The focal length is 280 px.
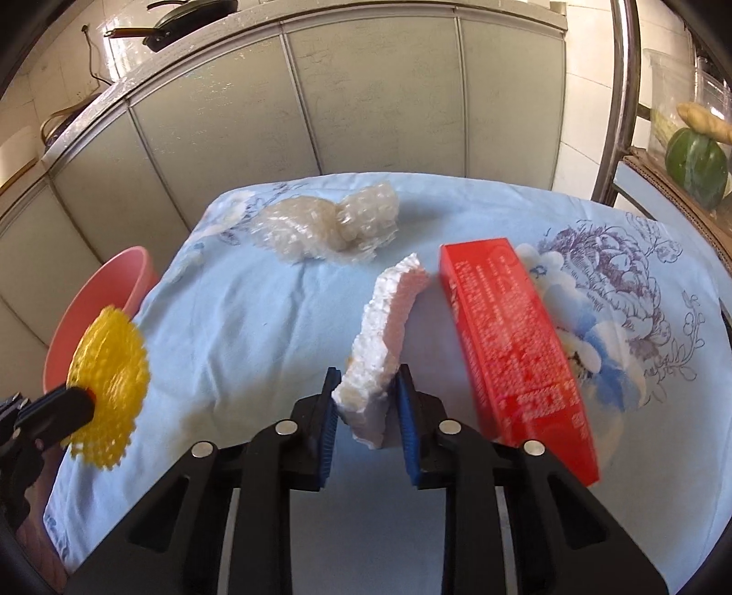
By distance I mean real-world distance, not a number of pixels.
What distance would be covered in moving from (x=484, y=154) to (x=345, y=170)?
1.308 ft

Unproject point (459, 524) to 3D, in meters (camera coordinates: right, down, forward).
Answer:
(0.019, 0.047, 0.043)

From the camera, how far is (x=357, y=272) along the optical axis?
0.179 m

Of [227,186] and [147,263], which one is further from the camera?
[227,186]

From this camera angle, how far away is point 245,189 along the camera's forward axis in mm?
274

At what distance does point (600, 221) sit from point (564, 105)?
799 millimetres

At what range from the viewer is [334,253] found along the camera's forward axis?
6.56 inches

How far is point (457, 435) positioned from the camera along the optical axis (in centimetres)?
7.3

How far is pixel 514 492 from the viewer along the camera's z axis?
2.28 inches

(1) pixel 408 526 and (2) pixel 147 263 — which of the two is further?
(2) pixel 147 263

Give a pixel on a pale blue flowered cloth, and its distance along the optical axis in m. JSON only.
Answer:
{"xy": [256, 330], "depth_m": 0.163}

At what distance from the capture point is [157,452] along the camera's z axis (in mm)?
115

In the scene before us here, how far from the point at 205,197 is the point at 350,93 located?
17.29 inches

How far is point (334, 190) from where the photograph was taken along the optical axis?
22.6cm

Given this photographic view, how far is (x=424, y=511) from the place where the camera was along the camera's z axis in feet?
0.298

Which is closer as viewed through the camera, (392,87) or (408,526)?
(408,526)

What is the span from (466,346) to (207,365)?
14.8 centimetres

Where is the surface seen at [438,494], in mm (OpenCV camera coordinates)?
(30, 80, 95)

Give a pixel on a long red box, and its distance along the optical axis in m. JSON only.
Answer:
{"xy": [517, 348], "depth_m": 0.105}
